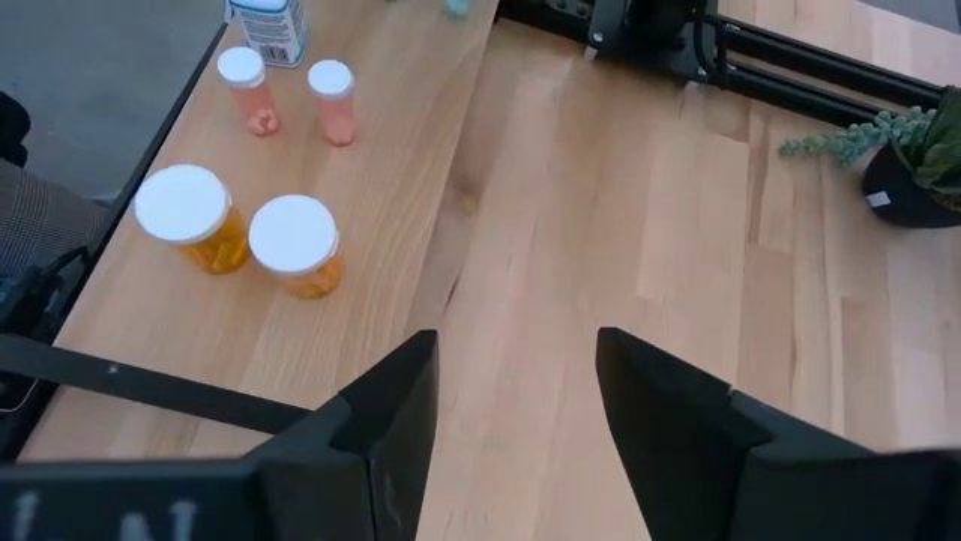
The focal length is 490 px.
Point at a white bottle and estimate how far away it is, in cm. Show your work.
Position in the image: (286, 29)
Edge pixels: (245, 33), (307, 33)
Size in the image = 307 - 245 = 62 px
Physical size ≈ 4.6 cm
Depth = focal length * physical size / size in the image = 490 * 4.6 / 62 = 36.4 cm
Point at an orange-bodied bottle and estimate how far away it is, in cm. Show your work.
Position in the image: (242, 68)
Edge pixels: (232, 48), (274, 133)
Size in the image = sqrt((274 - 232)^2 + (133 - 48)^2) = 95 px
Physical size ≈ 6.3 cm
Depth = focal length * physical size / size in the image = 490 * 6.3 / 95 = 32.5 cm
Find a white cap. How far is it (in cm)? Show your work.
Position in the image: (182, 200)
Edge pixels: (152, 234), (212, 173)
Size in the image = sqrt((212 - 152)^2 + (234 - 173)^2) = 86 px
Physical size ≈ 4.2 cm
Depth = focal length * physical size / size in the image = 490 * 4.2 / 86 = 23.9 cm
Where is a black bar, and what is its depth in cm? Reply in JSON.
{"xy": [35, 359], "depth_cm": 16.2}
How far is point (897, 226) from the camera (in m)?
0.467
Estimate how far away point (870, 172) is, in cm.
45.8
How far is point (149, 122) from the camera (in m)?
1.239
